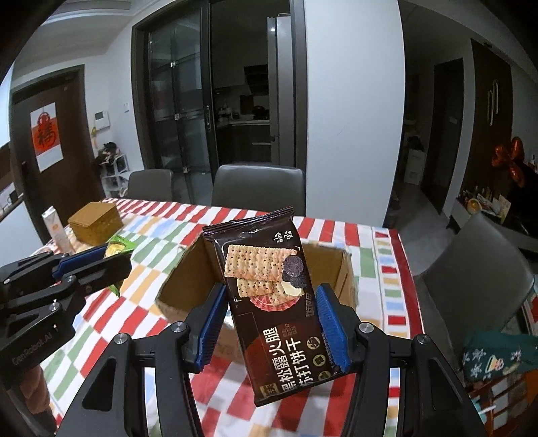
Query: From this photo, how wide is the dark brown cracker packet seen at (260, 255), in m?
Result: About 0.048 m.
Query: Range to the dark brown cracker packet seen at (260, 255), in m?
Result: About 0.119 m.
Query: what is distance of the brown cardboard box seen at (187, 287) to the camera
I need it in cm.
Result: About 29.0 cm.
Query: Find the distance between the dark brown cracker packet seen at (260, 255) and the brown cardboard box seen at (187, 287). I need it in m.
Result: About 0.222 m.
